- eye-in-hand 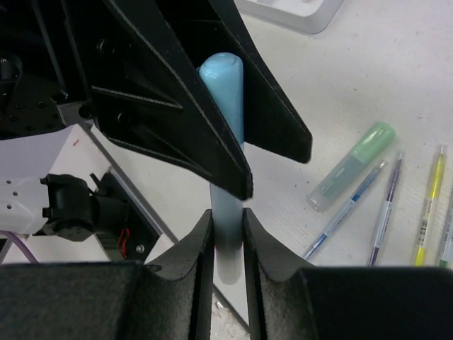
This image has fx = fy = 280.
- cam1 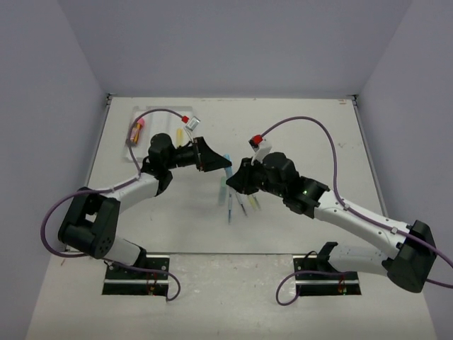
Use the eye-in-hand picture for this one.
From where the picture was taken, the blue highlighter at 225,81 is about 9.2 cm away.
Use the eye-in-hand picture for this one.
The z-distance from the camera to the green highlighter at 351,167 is 30.0 cm.
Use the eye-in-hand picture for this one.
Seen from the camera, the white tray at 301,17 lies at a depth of 35.0 cm.
